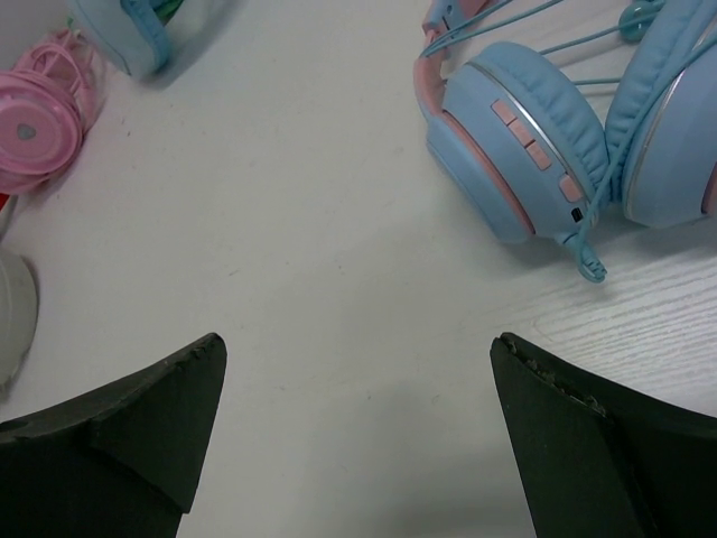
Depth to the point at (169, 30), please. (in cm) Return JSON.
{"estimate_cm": 46.2}
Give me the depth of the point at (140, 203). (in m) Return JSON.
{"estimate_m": 0.415}
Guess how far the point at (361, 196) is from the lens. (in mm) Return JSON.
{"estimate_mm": 277}
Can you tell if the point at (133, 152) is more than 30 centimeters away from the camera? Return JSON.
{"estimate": true}
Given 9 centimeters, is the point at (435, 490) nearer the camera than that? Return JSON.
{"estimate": false}
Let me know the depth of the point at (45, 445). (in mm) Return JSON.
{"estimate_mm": 64}
